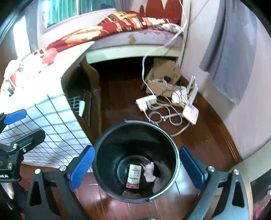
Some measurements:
Q: Estimate the real-world distance between the red-and-white packet at (134, 176) and the crumpled white tissue at (150, 171). Report lengths in millimeters. Leave out the unit.
A: 69
Q: Work out which of the red-and-white packet at (134, 176) and the bin at (101, 139) is closer to the camera.
A: bin
Q: What's the z-distance of the crumpled white tissue at (150, 171) from the camera in millimeters? Leave out the unit.
A: 409
Q: Report the depth value at pixel (66, 110). Report lengths in millimeters. Leave out the unit.
A: 188
Q: Say whether pixel (155, 85) is located less than 1600 mm from the camera that shot this. Answer yes or no.
A: Yes.
Q: What's the range from the camera to pixel (132, 32) in millimeters? Leave out the unit.
A: 529
